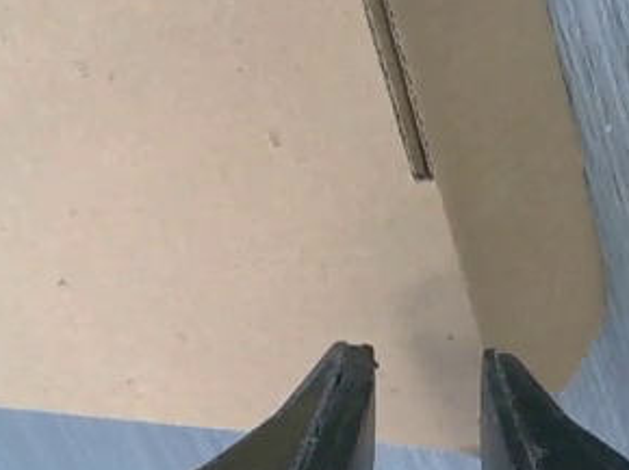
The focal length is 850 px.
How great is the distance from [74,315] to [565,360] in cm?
13.1

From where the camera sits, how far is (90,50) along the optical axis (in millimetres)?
191

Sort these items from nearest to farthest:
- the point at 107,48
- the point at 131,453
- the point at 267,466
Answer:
the point at 267,466, the point at 107,48, the point at 131,453

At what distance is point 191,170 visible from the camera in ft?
0.616

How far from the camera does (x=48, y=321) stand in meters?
0.249

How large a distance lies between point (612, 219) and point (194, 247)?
0.099m

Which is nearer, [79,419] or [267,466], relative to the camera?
[267,466]

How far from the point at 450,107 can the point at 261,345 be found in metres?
0.075

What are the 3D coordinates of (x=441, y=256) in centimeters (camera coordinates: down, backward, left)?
(0.4, -15.7, -2.4)

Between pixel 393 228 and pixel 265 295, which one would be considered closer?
pixel 393 228

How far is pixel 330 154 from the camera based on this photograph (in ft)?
0.534

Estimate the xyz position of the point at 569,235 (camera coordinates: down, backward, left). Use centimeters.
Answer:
(0.0, -19.1, -5.9)

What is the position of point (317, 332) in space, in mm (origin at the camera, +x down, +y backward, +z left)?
(21, -186, -1)

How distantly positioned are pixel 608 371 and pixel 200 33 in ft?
0.437

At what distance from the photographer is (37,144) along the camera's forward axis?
0.711ft

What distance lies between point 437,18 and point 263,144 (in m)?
0.043

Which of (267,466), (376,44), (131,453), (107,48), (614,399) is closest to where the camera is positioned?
(267,466)

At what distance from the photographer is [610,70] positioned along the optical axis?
7.30 inches

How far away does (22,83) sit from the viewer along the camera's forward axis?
21.0cm

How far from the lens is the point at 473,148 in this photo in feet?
0.523

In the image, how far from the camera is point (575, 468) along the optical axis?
8.5 centimetres

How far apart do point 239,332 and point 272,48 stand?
0.232 ft

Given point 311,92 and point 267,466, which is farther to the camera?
point 311,92
